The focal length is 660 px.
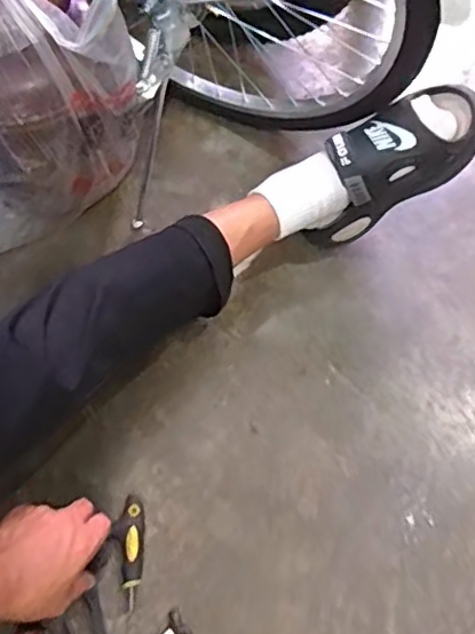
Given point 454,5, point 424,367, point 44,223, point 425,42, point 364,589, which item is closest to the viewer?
point 454,5

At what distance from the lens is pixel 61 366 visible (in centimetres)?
60.0

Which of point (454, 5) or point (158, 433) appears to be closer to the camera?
point (454, 5)

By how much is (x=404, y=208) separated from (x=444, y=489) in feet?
1.157

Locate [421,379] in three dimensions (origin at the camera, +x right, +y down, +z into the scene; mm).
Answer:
(214, 66, 803)

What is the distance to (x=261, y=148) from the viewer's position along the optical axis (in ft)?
3.030

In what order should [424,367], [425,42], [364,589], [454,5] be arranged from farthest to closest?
[424,367] → [364,589] → [425,42] → [454,5]

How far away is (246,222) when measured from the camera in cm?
73.2

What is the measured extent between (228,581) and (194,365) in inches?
8.93

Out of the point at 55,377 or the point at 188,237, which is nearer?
the point at 55,377

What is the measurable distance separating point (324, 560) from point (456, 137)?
465 mm

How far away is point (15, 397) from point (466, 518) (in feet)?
1.574

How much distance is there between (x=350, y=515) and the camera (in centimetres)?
75.3

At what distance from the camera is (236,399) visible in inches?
31.34

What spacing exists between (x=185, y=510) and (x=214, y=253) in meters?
0.275

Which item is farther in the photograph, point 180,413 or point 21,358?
point 180,413

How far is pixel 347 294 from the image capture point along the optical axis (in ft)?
2.766

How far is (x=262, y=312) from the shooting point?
2.738 feet

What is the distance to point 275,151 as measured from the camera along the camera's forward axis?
36.21 inches

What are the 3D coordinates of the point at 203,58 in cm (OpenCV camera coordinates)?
(-5.2, -38.7, 93.0)

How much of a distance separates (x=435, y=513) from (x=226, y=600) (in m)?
0.234

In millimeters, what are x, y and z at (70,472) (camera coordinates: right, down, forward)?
(-185, 163, 760)

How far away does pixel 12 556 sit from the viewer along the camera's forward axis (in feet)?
1.943
